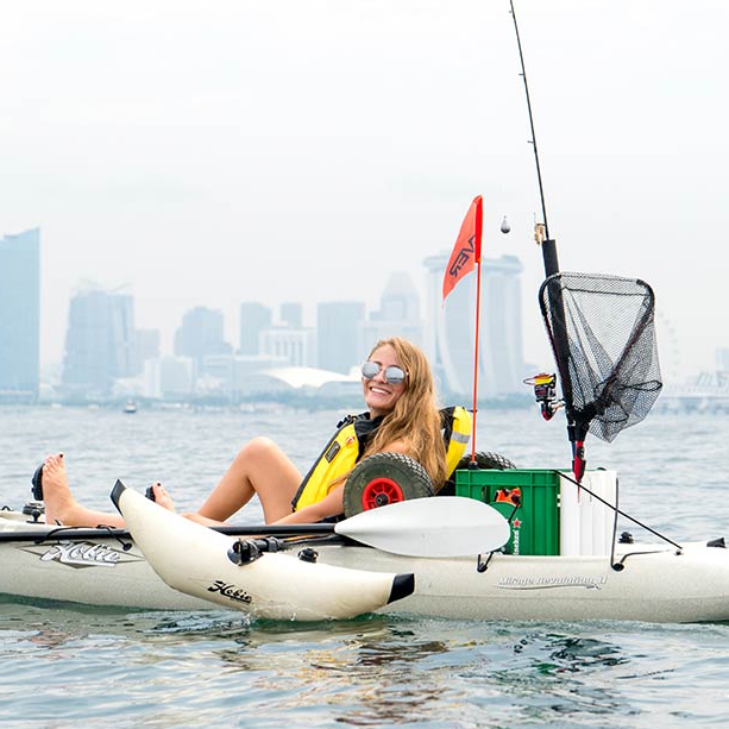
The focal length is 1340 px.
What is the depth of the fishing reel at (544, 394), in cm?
780.5
